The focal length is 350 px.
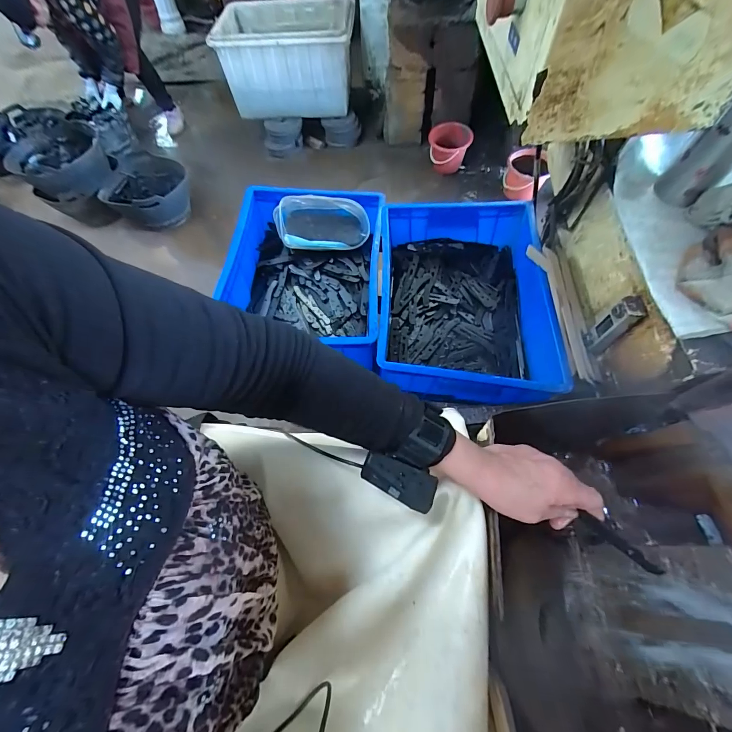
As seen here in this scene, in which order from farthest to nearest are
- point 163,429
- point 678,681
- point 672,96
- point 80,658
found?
point 678,681 > point 672,96 > point 163,429 > point 80,658

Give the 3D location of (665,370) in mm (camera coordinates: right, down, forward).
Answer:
(378, 5, 442)

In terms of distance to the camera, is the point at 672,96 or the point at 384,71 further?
the point at 384,71

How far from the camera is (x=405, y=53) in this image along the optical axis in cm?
159.0

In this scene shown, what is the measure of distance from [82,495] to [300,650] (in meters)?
0.26

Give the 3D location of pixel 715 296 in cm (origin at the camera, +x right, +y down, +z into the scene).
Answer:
(40.0, -8.0, 40.1)

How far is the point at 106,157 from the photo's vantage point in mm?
1718

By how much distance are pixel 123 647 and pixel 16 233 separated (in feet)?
0.70

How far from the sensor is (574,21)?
0.922ft

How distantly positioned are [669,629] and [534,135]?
53.7 centimetres

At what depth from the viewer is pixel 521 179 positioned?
1.74m

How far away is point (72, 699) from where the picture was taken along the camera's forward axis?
6.34 inches

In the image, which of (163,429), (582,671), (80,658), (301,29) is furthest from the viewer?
(301,29)

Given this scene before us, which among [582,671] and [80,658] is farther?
[582,671]

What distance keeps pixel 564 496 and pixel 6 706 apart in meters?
0.38

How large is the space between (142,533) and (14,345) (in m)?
0.12

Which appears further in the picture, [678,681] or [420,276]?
[420,276]

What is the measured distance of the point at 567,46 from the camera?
11.69 inches

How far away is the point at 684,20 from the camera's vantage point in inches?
11.14

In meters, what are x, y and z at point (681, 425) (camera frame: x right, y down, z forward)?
(0.352, 0.066, 0.393)

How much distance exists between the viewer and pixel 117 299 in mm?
204

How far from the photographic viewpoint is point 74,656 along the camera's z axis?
6.51 inches

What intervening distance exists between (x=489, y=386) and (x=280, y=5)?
6.542 ft
